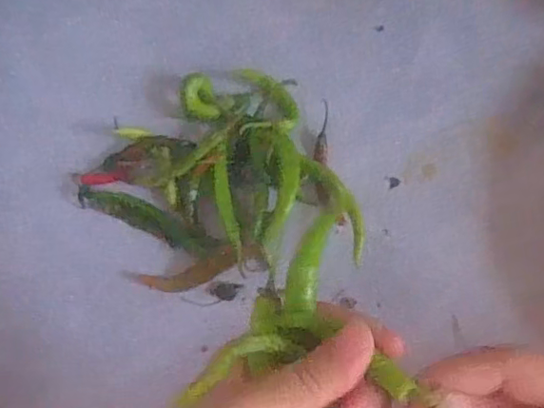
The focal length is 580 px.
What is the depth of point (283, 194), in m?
0.476
